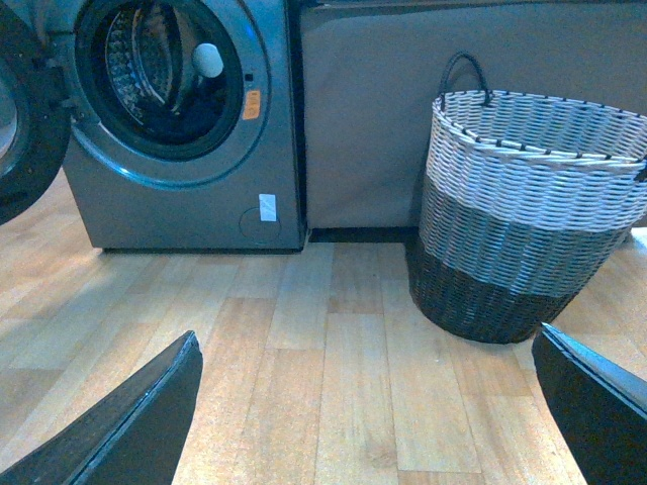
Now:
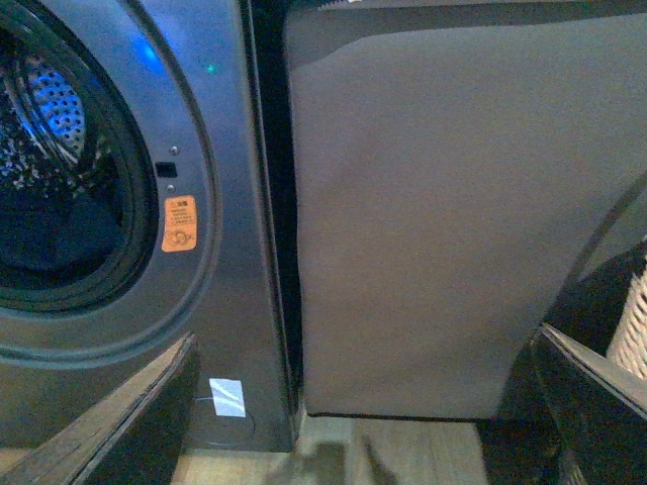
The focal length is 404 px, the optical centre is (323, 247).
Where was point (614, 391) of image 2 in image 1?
on the gripper
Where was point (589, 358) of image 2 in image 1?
on the gripper
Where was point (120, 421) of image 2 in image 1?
on the gripper
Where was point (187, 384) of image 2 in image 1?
on the gripper
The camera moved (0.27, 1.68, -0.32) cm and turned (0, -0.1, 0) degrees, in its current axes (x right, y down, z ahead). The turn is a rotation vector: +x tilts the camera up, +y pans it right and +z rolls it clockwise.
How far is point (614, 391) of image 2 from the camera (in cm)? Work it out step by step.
In image 1: it moves with the camera, so can't triangulate
Estimated depth ~ 7.4 cm
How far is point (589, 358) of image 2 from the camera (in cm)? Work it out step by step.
In image 1: it moves with the camera, so can't triangulate
Estimated depth ~ 8.3 cm
